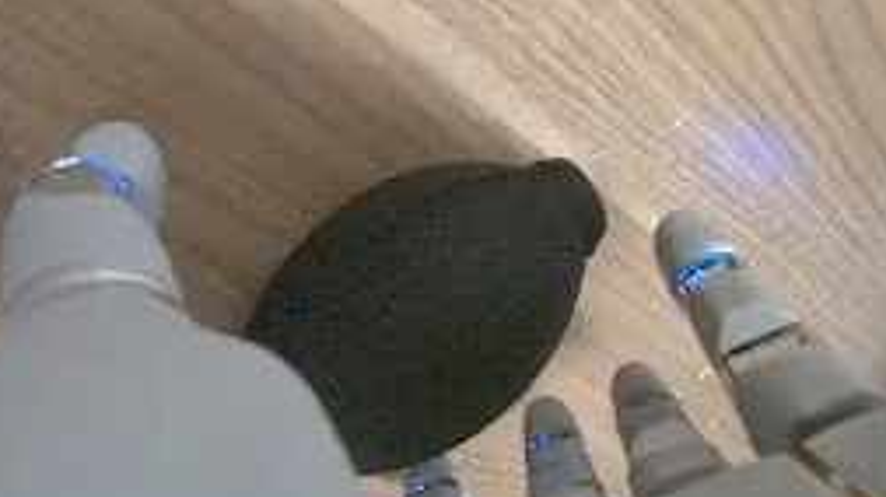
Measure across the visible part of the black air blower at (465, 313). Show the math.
Physical size ≈ 5.1 cm
Opposite edges: (362, 194), (529, 387)
Size in the image = sqrt((529 - 362)^2 + (387 - 194)^2) = 255 px
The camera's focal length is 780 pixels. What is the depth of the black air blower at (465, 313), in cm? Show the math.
Depth = focal length * physical size / size in the image = 780 * 5.1 / 255 = 15.6 cm
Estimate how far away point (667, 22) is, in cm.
20.8
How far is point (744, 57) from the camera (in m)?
0.228
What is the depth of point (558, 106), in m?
0.201
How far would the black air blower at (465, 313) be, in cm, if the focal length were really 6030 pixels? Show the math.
Depth = focal length * physical size / size in the image = 6030 * 5.1 / 255 = 120.6 cm
